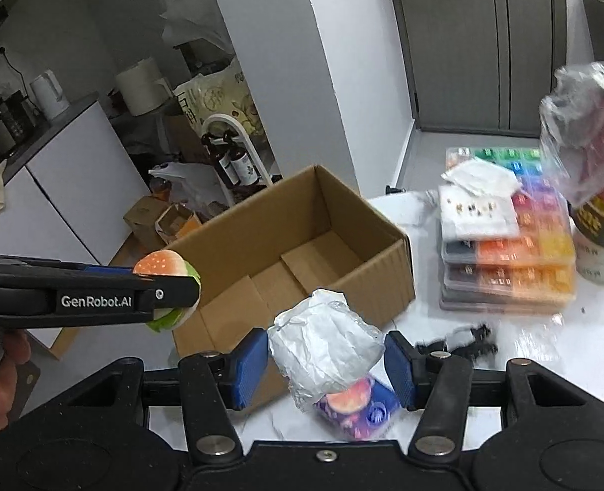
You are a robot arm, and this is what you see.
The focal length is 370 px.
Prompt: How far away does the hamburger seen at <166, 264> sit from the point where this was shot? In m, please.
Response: About 0.221 m.

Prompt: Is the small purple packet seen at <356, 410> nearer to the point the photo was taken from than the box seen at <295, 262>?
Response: Yes.

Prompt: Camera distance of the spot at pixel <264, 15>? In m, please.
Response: About 0.781 m.

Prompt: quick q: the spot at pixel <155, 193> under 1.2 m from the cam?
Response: No.

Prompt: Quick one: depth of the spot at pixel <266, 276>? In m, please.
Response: About 0.430 m.

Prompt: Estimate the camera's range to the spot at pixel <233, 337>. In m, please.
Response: About 0.379 m.

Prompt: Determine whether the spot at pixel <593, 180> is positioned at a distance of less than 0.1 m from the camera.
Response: No.

